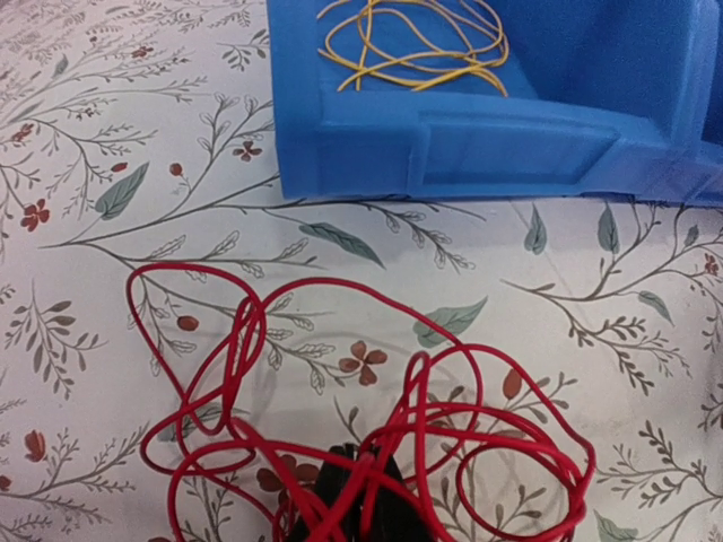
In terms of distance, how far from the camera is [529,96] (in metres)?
0.188

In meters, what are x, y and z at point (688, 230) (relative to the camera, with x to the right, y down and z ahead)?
(0.196, -0.021, 0.170)

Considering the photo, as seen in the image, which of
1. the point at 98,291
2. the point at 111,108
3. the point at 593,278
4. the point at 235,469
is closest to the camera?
the point at 235,469

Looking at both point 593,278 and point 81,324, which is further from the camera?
point 593,278

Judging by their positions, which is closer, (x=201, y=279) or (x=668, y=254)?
(x=201, y=279)

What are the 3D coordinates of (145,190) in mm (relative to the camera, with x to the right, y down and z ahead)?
(-92, -33, 148)

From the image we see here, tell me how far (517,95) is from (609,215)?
0.082 meters

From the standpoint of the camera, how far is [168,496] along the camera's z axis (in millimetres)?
98

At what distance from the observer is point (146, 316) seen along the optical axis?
12.4cm

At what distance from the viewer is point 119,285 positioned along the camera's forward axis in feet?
0.420

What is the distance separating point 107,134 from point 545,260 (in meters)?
0.217

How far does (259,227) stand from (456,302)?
0.261 feet

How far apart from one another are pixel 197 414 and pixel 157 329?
0.034 metres

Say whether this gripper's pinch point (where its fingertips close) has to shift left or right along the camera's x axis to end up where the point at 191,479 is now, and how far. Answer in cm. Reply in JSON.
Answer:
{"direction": "left", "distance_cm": 5.3}

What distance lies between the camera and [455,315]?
0.135 meters

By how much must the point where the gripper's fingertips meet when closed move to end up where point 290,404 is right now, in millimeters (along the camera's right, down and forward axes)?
(-22, -7, 23)

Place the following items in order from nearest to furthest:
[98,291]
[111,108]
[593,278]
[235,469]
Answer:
[235,469], [98,291], [593,278], [111,108]

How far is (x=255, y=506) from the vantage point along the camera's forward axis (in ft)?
0.329

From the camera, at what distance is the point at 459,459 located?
4.44 inches

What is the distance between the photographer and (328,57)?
0.183m

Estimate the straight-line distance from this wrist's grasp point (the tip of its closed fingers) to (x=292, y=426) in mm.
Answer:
29

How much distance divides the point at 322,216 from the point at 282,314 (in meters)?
0.042

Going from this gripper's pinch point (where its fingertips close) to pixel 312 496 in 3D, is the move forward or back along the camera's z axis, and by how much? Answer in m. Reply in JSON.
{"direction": "back", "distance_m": 0.025}

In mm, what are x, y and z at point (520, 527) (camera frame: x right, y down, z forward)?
(55, 89, 102)

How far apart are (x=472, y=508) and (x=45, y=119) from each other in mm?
284

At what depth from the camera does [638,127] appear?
0.109 metres

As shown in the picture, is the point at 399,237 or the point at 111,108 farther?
the point at 111,108
